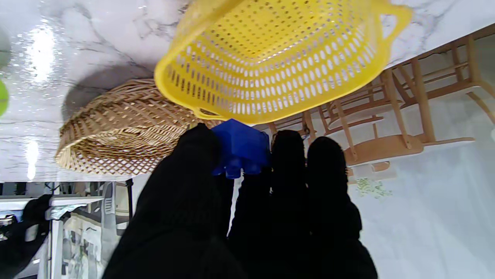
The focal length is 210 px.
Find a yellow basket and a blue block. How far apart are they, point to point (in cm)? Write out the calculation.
Yellow basket: at (267, 57), depth: about 24.3 cm
Blue block: at (244, 142), depth: about 12.2 cm
Offset across the image: about 10.4 cm
Depth offset = 24.3 - 12.2 = 12.1 cm
Straight-line distance = sqrt(offset across the image^2 + depth offset^2) = sqrt(10.4^2 + 12.1^2) = 16.0 cm
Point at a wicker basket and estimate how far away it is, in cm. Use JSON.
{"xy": [121, 148], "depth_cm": 44.9}
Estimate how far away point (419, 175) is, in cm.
48.1
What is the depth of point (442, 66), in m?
0.512
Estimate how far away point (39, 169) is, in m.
0.595
